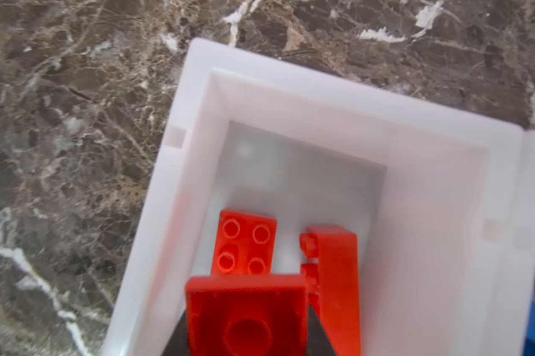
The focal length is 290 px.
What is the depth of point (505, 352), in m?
0.091
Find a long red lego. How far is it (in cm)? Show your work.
Location: (245, 312)
Edges: (189, 344), (306, 344)
Apparent span = 306 - 189 = 117 px
Actual span ≈ 3.0 cm
Depth = focal length · actual span / apparent span = 290 · 3.0 / 117 = 7.4 cm
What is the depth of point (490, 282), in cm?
9.3
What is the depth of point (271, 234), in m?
0.154
